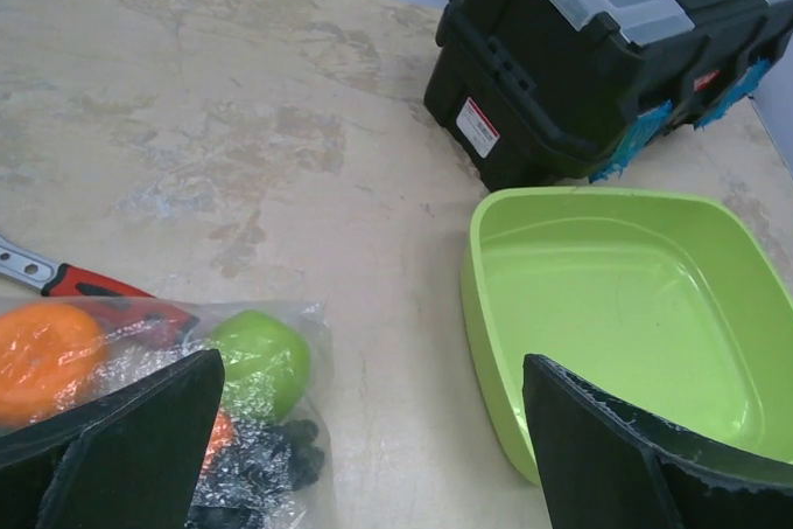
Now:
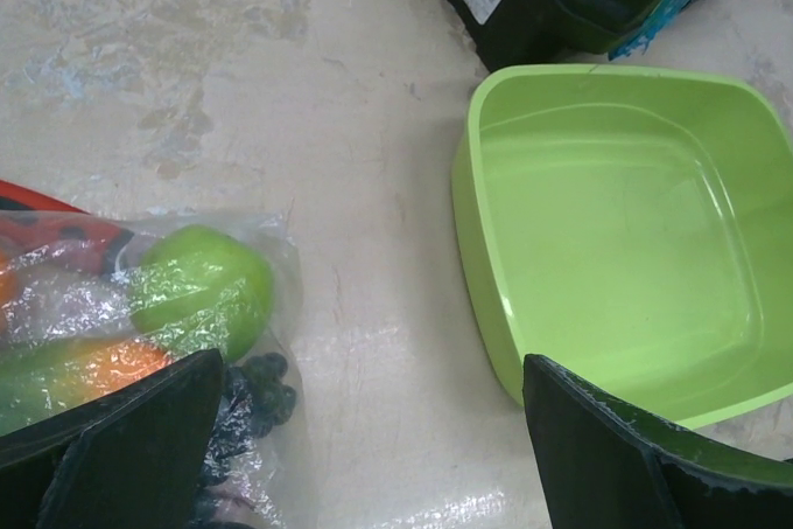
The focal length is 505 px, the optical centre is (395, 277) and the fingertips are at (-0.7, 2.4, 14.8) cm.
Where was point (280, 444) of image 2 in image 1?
[311, 501]
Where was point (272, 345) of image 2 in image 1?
[307, 412]
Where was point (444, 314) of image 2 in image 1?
[456, 396]
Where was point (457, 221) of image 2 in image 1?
[465, 313]
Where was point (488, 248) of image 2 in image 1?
[488, 334]
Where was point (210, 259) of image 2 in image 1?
[263, 334]
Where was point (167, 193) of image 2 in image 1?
[227, 288]
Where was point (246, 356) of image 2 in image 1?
[287, 418]
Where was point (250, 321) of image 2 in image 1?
[292, 383]
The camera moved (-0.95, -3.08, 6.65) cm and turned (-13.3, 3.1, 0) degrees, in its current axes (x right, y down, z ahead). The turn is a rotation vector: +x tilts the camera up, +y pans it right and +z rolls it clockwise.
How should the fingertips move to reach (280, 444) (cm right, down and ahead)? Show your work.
Match in image 1: (311, 501)
Lens distortion: small
With the camera's turn undone = (311, 501) rotated by (13.3, -3.1, 0) degrees = (289, 373)
Shift in y = 373 - 444 = -71 px
Pixels from centre = 373 - 277 = 96 px
Depth = (focal length × move down - pixels from centre × move ahead) / shift = (505 × (-3.08) - 96 × 6.65) / (-71) = (-1555.4 - 638.4) / (-71) = -2193.8 / (-71) = 30.9 cm
Right of the camera = (x - centre x) × depth / focal length = (280 - 395) × 30.9 / 505 = -7.0 cm
Down from the camera = (y - centre y) × depth / focal length = (444 - 277) × 30.9 / 505 = 10.2 cm
Offset = (right, down, depth) - fingertips = (-7.0, 10.2, 30.9) - (-0.7, 2.4, 14.8) = (-6.3, 7.8, 16.1) cm
Would the fingertips close on that exact spot? no
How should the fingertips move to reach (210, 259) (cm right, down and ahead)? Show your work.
Match in image 1: (263, 334)
Lens distortion: small
With the camera's turn undone = (263, 334) rotated by (13.3, -3.1, 0) degrees = (233, 216)
Shift in y = 216 - 259 = -43 px
Pixels from centre = 216 - 277 = -61 px
Depth = (focal length × move down - pixels from centre × move ahead) / shift = (505 × (-3.08) - (-61) × 6.65) / (-43) = (-1555.4 - (-405.65)) / (-43) = -1149.75 / (-43) = 26.7 cm
Right of the camera = (x - centre x) × depth / focal length = (210 - 395) × 26.7 / 505 = -9.8 cm
Down from the camera = (y - centre y) × depth / focal length = (259 - 277) × 26.7 / 505 = -1.0 cm
Offset = (right, down, depth) - fingertips = (-9.8, -1.0, 26.7) - (-0.7, 2.4, 14.8) = (-9.1, -3.4, 11.9) cm
Would the fingertips close on that exact spot? no
